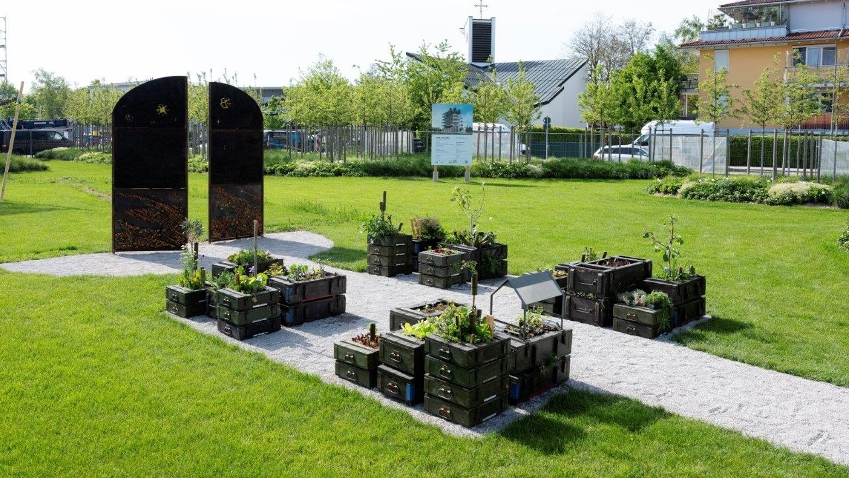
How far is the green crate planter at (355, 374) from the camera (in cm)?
762.1
